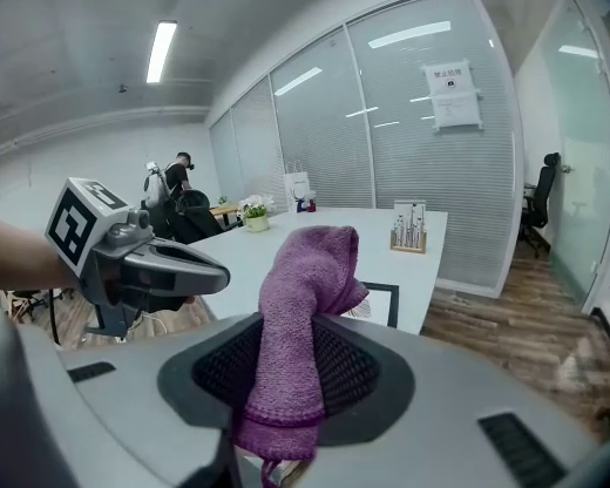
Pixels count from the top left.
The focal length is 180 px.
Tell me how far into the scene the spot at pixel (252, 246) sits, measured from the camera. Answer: 69 centimeters.
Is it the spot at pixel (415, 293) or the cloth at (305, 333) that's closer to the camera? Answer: The cloth at (305, 333).
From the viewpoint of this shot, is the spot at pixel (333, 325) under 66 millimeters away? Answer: No.
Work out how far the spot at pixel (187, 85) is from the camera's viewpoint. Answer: 219 centimeters.
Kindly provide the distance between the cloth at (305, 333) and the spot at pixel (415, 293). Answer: 32 centimeters.
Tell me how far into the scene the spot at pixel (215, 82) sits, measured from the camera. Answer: 236 centimeters.
